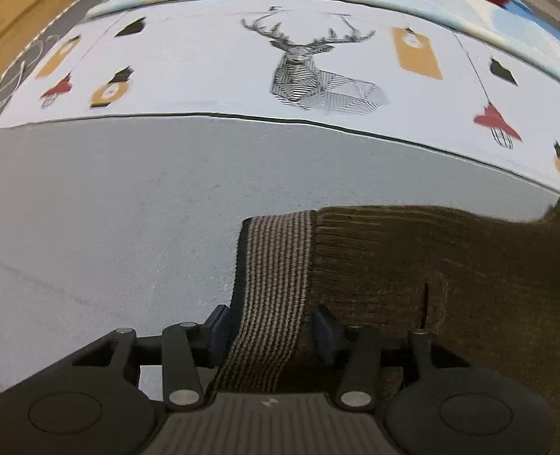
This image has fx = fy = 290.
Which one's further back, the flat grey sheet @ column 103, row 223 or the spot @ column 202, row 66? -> spot @ column 202, row 66
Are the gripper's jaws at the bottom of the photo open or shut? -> Open
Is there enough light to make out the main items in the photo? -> Yes, enough light
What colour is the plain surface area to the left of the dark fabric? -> Grey
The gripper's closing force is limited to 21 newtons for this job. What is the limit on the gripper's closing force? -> The closing force is limited to 21 newtons.
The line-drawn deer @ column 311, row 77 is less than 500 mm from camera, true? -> yes
